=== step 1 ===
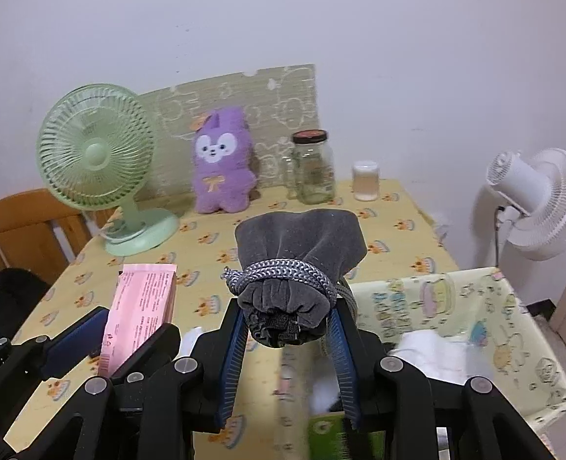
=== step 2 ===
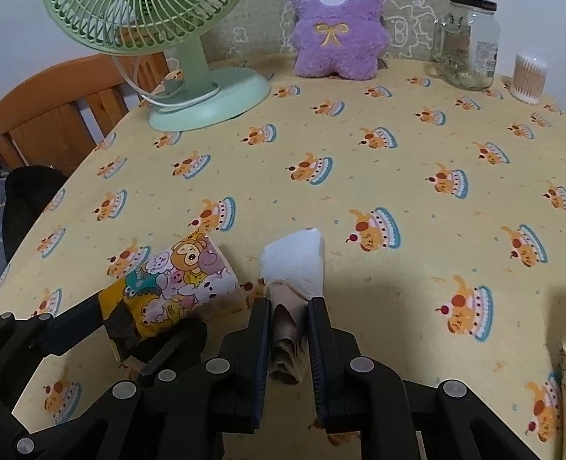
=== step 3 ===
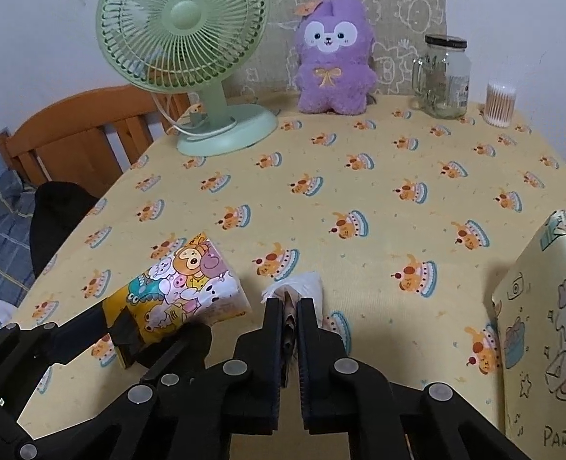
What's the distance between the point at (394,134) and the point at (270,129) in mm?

I get 194 millimeters.

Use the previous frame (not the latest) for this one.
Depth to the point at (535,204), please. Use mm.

Looks like 190 millimeters.

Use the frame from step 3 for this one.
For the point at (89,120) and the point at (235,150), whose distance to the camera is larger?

The point at (89,120), it's more distant.

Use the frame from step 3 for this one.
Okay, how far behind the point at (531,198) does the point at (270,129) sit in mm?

The point at (270,129) sits 202 millimeters further back.

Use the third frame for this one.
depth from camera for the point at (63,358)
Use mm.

113 millimeters.

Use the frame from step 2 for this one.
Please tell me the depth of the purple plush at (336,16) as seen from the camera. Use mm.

Looks like 322 millimeters.

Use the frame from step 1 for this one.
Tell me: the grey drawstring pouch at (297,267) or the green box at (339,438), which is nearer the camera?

The nearer one is the grey drawstring pouch.

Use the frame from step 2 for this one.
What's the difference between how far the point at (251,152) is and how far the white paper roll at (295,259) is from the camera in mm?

Something like 133 millimeters.

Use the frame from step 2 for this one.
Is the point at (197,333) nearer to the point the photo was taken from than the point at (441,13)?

yes

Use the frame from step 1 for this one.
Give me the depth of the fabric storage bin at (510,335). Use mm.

I'd estimate 187 millimeters.

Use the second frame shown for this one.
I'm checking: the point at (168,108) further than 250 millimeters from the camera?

yes

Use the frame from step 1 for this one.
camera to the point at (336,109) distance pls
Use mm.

Roughly 638 millimeters.

